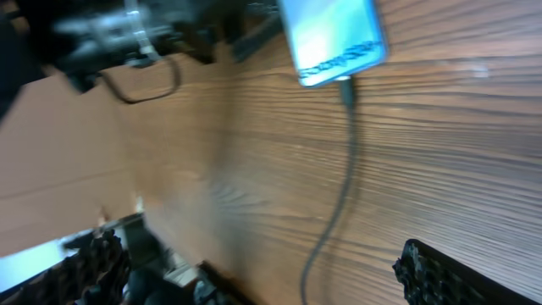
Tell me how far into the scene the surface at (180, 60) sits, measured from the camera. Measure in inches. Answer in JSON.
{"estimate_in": 17.9}
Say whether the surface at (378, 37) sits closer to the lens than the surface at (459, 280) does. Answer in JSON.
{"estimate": false}
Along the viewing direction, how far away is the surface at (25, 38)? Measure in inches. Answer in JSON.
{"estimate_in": 6.8}
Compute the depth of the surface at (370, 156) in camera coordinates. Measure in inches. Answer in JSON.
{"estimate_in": 9.4}
